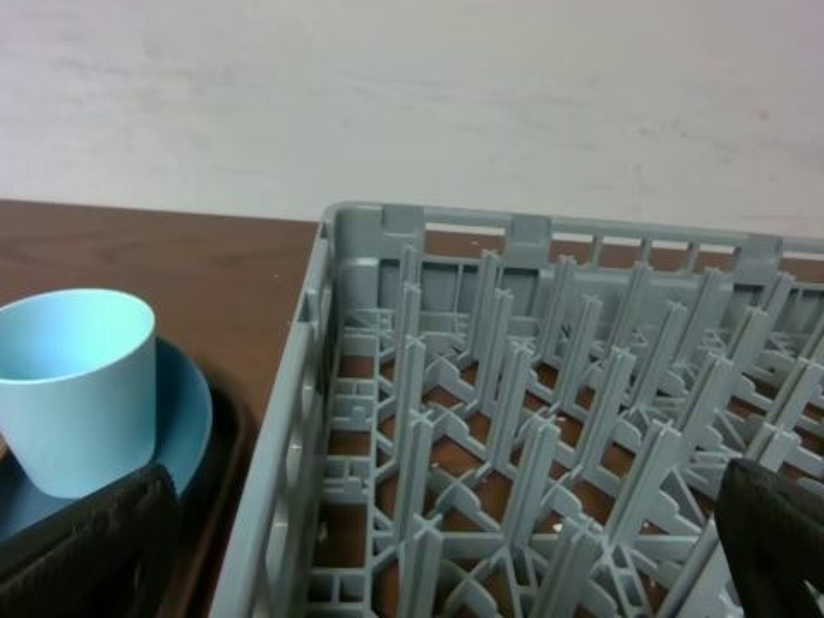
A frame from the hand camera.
(1) Should the plate near (x=6, y=505) be slid right or left to be centred horizontally, assuming the camera doesn't move?
Solution: Right.
(2) Should the light-blue cup go down or up in the frame in order to reach the plate near (x=6, y=505)?
Solution: Down.
(3) Which horizontal direction must the light-blue cup itself travel to be centred in the picture?
Solution: Right.
(4) Is advancing the gripper 10 inches enough to take its fingertips past the light-blue cup? (Y/N)
Solution: Y.
